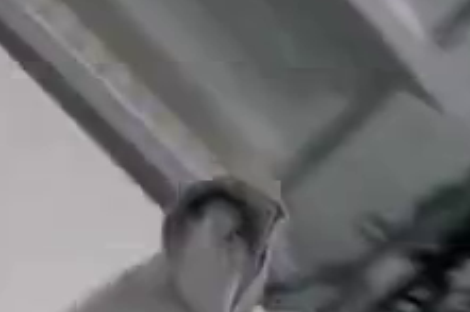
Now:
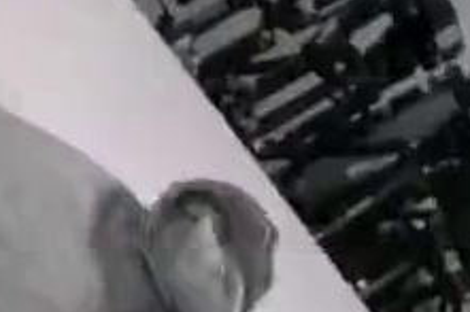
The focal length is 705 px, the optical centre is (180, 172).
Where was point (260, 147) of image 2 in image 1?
out of view
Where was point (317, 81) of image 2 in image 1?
out of view
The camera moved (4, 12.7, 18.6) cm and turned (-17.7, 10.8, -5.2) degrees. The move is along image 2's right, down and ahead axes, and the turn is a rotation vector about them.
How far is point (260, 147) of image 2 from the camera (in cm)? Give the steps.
Match in image 1: out of view, so can't triangulate
Depth by eye: about 143.0 cm
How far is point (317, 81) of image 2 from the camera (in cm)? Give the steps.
Match in image 1: out of view, so can't triangulate
Depth by eye: about 130.0 cm
